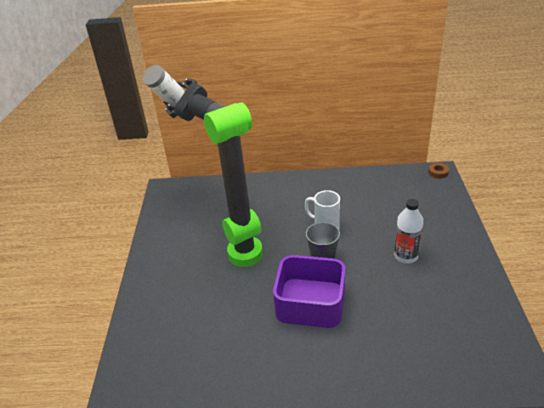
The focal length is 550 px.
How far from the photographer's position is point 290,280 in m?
1.457

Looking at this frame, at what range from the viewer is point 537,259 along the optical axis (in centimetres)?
241.7

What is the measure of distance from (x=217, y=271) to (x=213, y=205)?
29.1cm

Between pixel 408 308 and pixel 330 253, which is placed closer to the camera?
pixel 408 308

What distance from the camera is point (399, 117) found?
6.871ft

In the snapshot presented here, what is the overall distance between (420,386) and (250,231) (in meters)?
0.560

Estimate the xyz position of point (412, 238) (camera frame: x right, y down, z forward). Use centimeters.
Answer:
(36.4, 8.9, 142.3)

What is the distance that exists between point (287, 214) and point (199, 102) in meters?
0.437

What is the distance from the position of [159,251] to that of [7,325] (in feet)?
3.770

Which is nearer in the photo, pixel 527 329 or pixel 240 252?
pixel 527 329

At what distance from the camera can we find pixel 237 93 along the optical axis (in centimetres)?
202.1

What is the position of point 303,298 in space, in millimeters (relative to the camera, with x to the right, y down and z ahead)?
(81, 242, 1404)

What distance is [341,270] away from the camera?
1388mm

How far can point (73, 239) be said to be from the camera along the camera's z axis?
2727mm

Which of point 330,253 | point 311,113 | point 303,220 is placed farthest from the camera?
point 311,113

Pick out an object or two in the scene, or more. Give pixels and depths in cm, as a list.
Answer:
- bottle (162, 84): 149.4 cm
- mug (325, 212): 152.6 cm
- cup (323, 236): 151.5 cm

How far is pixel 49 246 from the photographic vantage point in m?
2.699

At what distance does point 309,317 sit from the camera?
1319 millimetres
